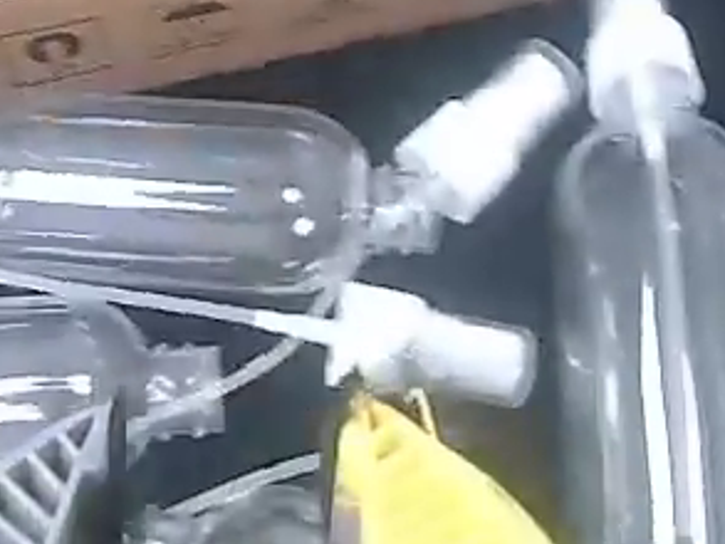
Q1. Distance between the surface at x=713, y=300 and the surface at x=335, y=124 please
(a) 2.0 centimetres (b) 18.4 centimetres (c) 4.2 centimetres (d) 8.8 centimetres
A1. d

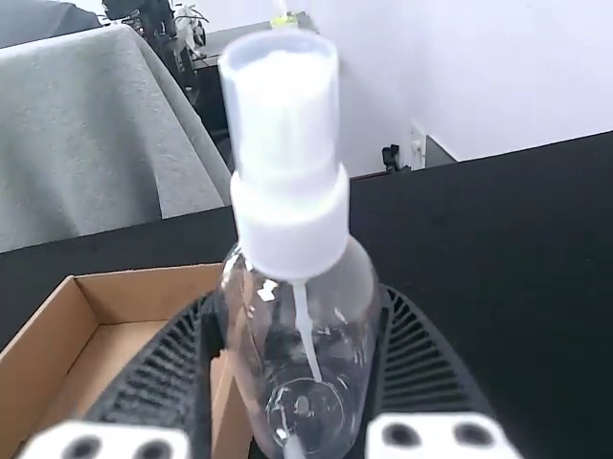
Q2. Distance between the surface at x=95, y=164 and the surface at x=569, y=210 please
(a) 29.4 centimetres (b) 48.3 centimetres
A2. b

